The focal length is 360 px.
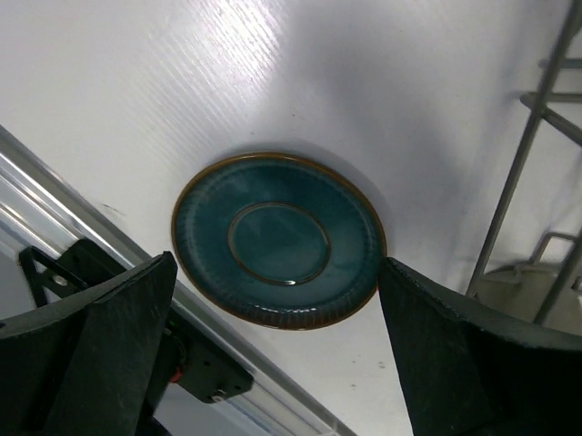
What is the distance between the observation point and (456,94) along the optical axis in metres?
0.17

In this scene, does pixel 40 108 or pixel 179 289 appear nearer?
pixel 40 108

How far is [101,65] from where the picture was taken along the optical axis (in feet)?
0.64

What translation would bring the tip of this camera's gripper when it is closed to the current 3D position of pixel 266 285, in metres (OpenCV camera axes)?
(-0.011, 0.030, 0.108)

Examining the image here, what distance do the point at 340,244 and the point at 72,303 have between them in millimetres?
161

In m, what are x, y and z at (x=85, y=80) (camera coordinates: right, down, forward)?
(-0.117, -0.080, 0.202)

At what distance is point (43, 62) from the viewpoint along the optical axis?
20.1cm

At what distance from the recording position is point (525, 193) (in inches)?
7.66

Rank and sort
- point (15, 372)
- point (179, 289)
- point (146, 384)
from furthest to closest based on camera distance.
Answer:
point (179, 289)
point (146, 384)
point (15, 372)

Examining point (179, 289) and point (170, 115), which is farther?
point (179, 289)

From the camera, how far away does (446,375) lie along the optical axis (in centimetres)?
8.4

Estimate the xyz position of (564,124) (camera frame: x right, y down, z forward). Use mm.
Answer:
(134, -47, 172)

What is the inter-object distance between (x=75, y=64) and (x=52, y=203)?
0.11 metres

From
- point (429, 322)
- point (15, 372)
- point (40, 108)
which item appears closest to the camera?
point (15, 372)

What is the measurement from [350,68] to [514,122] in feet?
0.28

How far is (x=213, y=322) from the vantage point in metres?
0.30

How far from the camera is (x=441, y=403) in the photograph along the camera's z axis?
8.7 cm

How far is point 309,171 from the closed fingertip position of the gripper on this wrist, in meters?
0.07

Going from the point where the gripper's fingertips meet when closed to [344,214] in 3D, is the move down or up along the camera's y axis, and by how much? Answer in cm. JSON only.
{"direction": "up", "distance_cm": 2.1}

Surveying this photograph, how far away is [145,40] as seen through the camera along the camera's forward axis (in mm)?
185

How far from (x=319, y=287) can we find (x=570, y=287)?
0.516 ft

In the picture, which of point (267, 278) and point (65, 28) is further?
point (267, 278)

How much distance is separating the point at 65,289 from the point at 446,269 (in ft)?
0.96

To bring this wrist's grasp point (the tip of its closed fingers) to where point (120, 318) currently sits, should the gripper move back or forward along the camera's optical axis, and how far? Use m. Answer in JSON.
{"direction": "back", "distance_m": 0.047}

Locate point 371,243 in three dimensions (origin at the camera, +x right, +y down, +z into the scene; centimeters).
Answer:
(5.0, 1.5, 22.0)

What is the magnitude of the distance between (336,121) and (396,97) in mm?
33

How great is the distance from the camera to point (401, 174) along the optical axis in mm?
201
